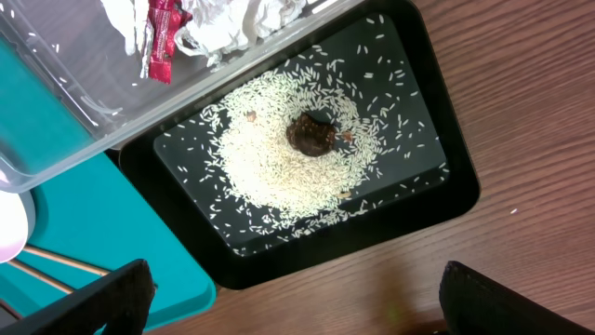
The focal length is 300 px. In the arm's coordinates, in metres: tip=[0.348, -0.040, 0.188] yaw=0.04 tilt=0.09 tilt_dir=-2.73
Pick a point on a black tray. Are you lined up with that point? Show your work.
Black tray: at (420, 209)
Spot straight below the gripper: (314, 109)
Error right in the picture ≈ 0.105 m
Error up in the picture ≈ -0.088 m
Picture right, in the arm's axes = (cos(yaw), sin(yaw)) = (cos(0.04), sin(0.04)) = (0.999, 0.040)
Picture up, in the arm's axes = (-sin(yaw), cos(yaw)) = (-0.040, 0.999)
Move = error right × picture right + error up × picture up = 0.105 × (0.999, 0.040) + (-0.088) × (-0.040, 0.999) = (0.108, -0.084) m
Target = tip + move = (0.348, -0.040) + (0.108, -0.084) = (0.456, -0.124) m
Length of the move = √(0.108² + (-0.084)²) = 0.137 m
Lined up (within 0.02 m)? 0.137 ≥ 0.02, so no
